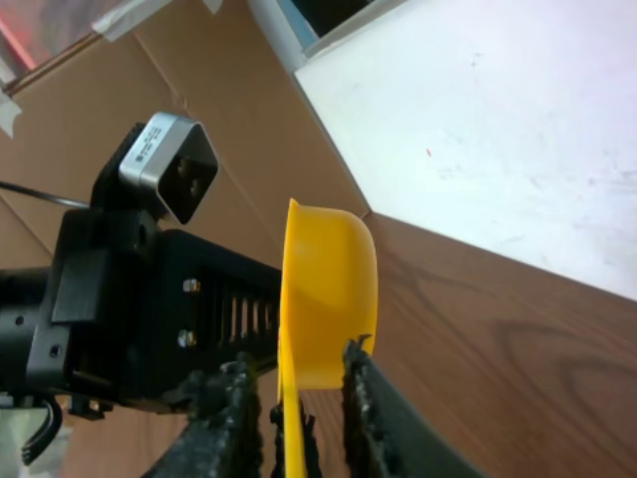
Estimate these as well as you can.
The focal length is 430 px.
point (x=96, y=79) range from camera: 30.2 inches
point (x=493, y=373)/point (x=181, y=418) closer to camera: point (x=493, y=373)
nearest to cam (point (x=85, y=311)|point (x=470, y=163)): point (x=85, y=311)
